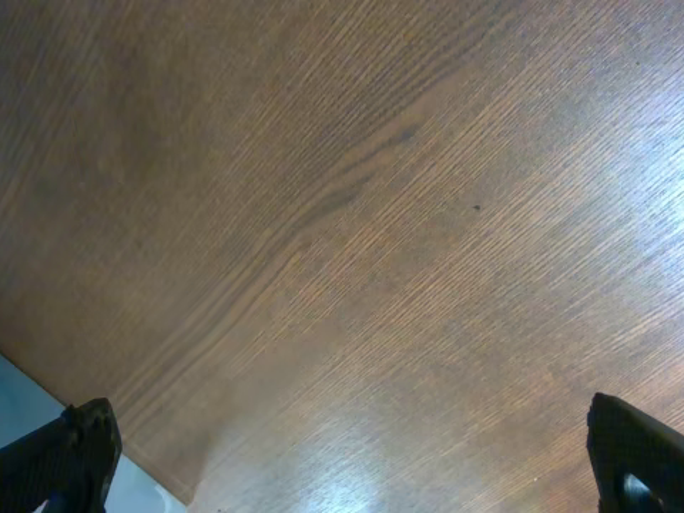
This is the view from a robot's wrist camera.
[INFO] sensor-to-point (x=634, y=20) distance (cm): 22.7
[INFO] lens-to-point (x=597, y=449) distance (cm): 8.9
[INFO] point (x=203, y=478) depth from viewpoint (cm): 39.4
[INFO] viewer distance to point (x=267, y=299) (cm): 32.0
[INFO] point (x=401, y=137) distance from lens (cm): 26.6
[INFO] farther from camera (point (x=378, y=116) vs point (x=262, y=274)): point (x=262, y=274)
